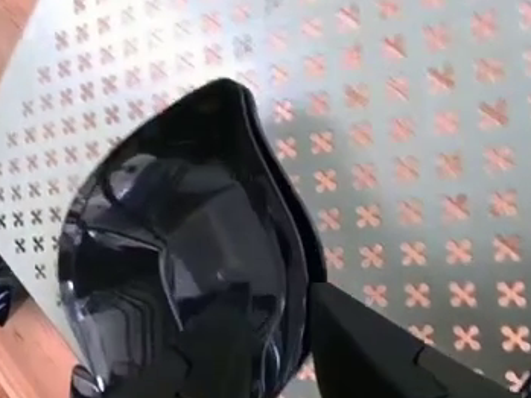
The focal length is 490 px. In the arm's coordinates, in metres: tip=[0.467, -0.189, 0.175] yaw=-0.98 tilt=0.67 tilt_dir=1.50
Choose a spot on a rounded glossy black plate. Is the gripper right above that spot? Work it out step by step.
Rounded glossy black plate: at (169, 246)
Spot straight below the gripper: (298, 295)
Gap right in the image ≈ -0.037 m
Gap up in the image ≈ 0.011 m
Image right, in the arm's axes = (cos(yaw), sin(yaw)) = (cos(-0.98), sin(-0.98)) = (0.557, -0.830)
Image up, in the arm's axes = (-sin(yaw), cos(yaw)) = (0.830, 0.557)
Move = gap right * image right + gap up * image up = -0.037 * (0.557, -0.830) + 0.011 * (0.830, 0.557) = (-0.011, 0.037) m
Target = tip + move = (0.467, -0.189) + (-0.011, 0.037) = (0.456, -0.152) m
Length of the move = sqrt((-0.011)^2 + 0.037^2) = 0.039 m
Lined up (within 0.02 m)? 0.039 >= 0.02, so no
